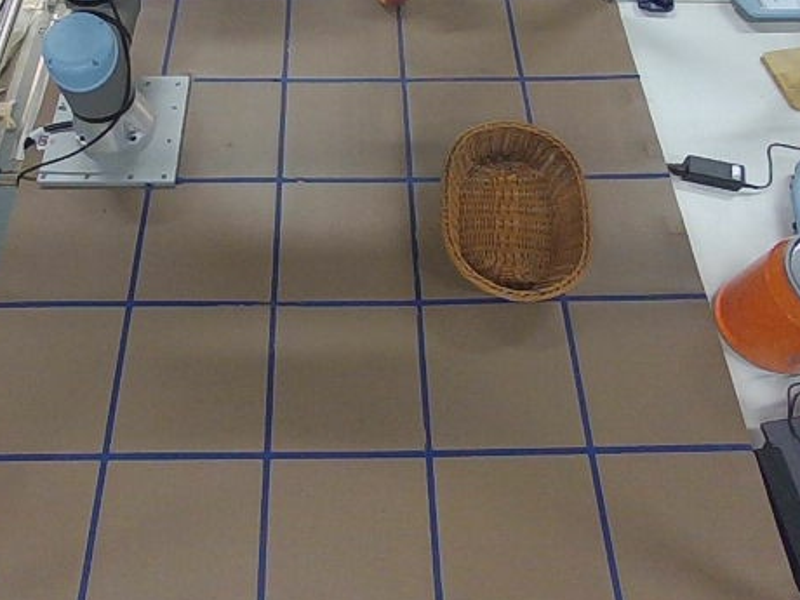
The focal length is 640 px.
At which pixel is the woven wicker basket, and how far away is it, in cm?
(517, 211), 112.6 cm
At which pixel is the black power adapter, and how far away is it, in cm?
(693, 167), 126.3 cm
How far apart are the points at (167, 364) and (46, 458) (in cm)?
21.3
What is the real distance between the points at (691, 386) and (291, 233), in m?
0.68
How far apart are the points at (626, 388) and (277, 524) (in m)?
0.56
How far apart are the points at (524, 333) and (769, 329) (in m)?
0.37
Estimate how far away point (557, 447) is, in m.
0.95
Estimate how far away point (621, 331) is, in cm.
103.3
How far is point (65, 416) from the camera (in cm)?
97.7
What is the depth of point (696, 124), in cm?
133.7
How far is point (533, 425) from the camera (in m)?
0.96
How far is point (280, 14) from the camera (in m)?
1.40
